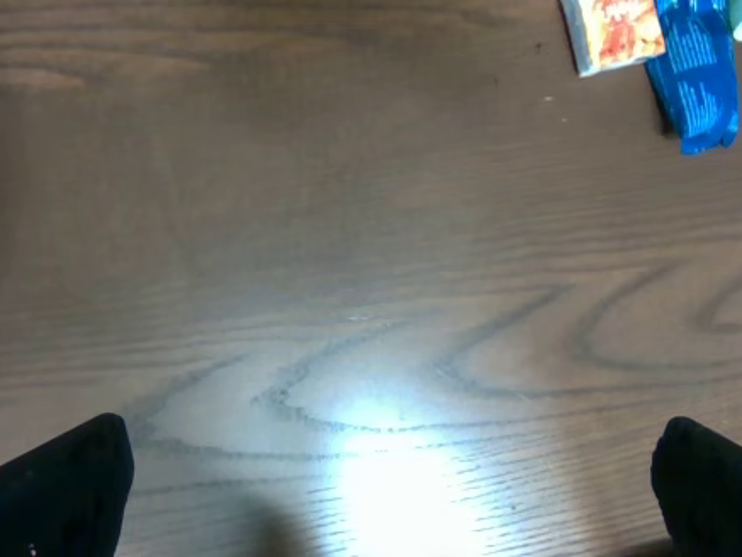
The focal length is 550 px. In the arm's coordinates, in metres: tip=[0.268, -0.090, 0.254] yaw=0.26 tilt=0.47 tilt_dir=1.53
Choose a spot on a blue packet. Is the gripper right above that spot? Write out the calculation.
Blue packet: at (693, 73)
Going straight down, the gripper lands at: (325, 298)
Gap right in the image ≈ 0.240 m
Gap up in the image ≈ 0.151 m
Image right, in the arm's axes = (cos(yaw), sin(yaw)) = (cos(0.26), sin(0.26)) = (0.966, 0.257)
Image up, in the arm's axes = (-sin(yaw), cos(yaw)) = (-0.257, 0.966)
Move = gap right × image right + gap up × image up = 0.240 × (0.966, 0.257) + 0.151 × (-0.257, 0.966) = (0.193, 0.208) m
Goal = tip + move = (0.268, -0.090) + (0.193, 0.208) = (0.461, 0.118) m
Distance to move = √(0.193² + 0.208²) = 0.284 m
Lined up (within 0.02 m)? 0.284 ≥ 0.02, so no
